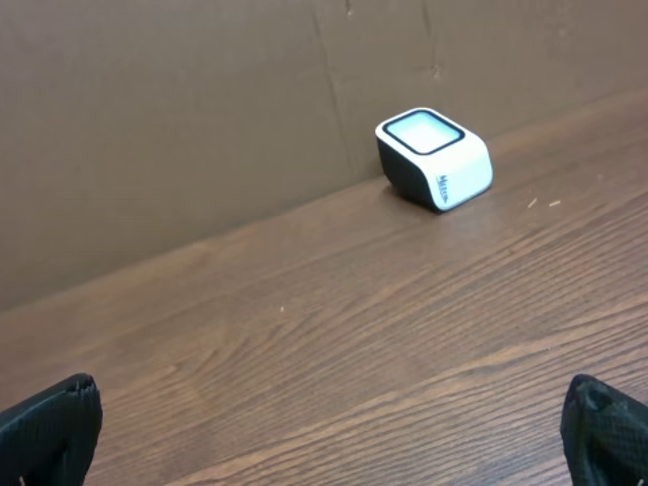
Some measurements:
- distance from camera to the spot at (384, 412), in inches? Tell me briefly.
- The spot at (384, 412) is at a depth of 12 inches.
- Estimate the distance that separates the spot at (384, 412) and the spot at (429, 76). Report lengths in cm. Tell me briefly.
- The distance separating the spot at (384, 412) and the spot at (429, 76) is roughly 48 centimetres.
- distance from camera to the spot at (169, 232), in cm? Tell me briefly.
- Seen from the camera, the spot at (169, 232) lies at a depth of 63 centimetres.
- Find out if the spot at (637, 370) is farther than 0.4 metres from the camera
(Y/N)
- N
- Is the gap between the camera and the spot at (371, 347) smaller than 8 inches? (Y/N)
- N
